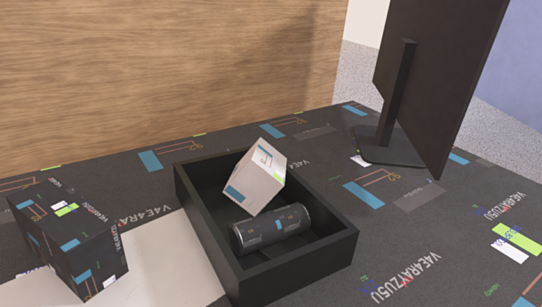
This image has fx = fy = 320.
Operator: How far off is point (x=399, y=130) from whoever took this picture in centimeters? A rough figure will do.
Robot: It's about 96 cm away.
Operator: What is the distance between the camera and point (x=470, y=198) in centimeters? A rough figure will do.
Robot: Roughly 70 cm.
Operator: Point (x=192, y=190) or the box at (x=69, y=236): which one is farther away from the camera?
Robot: Point (x=192, y=190).
